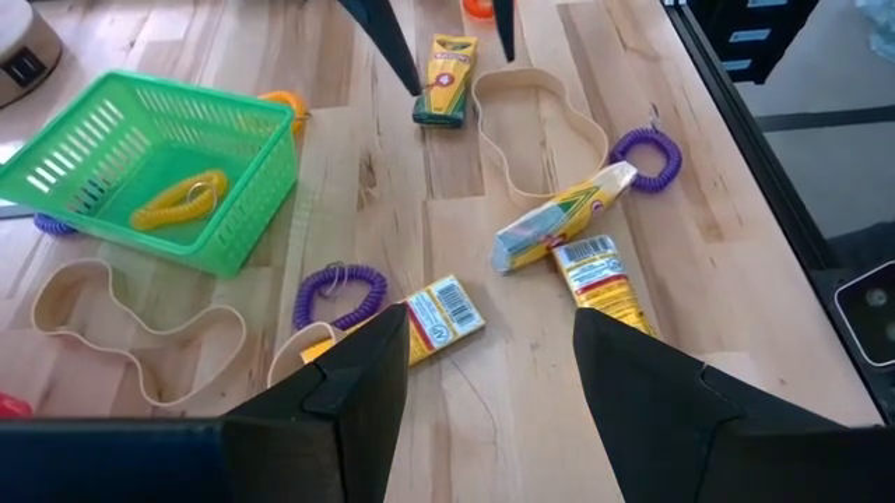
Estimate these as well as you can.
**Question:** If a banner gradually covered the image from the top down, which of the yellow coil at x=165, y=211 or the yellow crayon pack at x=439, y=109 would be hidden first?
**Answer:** The yellow crayon pack

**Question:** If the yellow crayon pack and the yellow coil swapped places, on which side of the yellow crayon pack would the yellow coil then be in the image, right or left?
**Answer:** Right

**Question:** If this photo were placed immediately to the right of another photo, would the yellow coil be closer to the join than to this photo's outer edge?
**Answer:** Yes

